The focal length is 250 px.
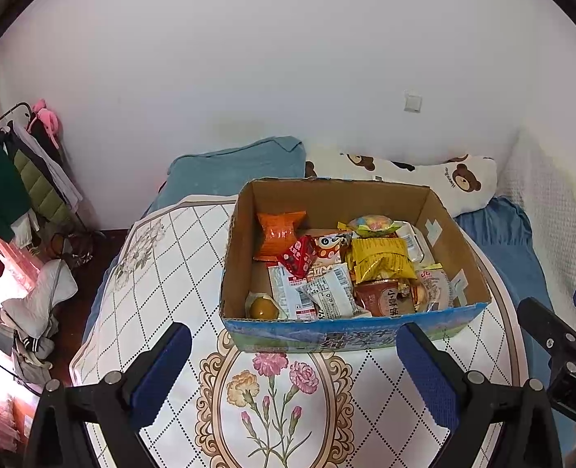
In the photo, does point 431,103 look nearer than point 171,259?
No

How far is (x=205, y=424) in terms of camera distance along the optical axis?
23.1 centimetres

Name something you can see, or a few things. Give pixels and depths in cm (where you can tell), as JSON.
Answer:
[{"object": "clothes rack", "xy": [17, 178]}, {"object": "white diamond-pattern cloth", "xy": [283, 423], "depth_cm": 23.3}, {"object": "yellow bag", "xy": [381, 257], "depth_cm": 30.2}, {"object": "orange packet", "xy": [281, 235], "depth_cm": 37.8}, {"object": "yellow jelly cup", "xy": [262, 307], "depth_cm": 29.8}, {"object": "small red packet", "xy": [300, 257], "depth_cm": 34.4}]

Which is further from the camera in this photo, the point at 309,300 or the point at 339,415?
the point at 309,300

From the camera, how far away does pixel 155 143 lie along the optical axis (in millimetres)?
1136

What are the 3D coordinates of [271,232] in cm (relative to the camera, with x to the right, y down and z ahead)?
(-2.6, -0.2, 38.1)

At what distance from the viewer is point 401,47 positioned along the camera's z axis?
2.272 feet

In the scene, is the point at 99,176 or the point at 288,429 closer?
the point at 288,429

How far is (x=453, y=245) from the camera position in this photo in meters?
0.312

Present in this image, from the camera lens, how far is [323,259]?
36.4 cm

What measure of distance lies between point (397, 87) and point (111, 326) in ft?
3.819

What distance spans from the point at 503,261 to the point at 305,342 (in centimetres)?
94.4

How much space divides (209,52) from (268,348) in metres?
1.085

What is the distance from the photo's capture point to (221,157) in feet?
3.770

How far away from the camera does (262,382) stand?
267 mm

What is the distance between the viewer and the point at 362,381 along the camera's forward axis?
261 mm

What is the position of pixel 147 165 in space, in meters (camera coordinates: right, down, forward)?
(-0.795, -0.399, 1.232)

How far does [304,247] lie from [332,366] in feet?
0.537
